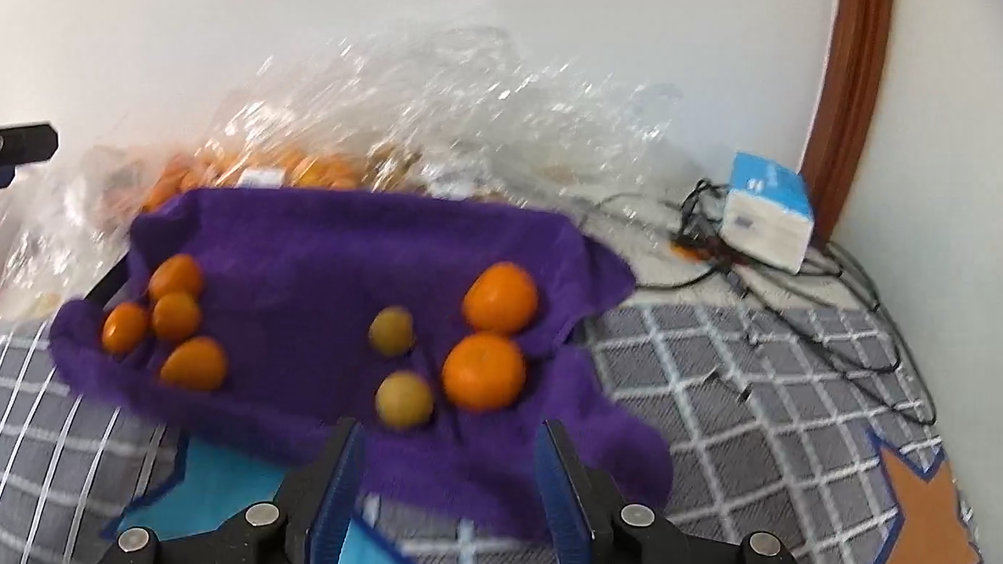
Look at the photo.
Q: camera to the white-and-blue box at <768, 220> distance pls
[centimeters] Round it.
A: 32 centimeters.
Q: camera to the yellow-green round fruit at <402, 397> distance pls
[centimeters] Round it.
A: 20 centimeters.
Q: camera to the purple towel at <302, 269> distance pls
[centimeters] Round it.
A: 31 centimeters.
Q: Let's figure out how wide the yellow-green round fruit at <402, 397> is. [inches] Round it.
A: 1 inch, roughly.
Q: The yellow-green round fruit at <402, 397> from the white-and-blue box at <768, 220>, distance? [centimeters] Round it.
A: It comes to 35 centimeters.
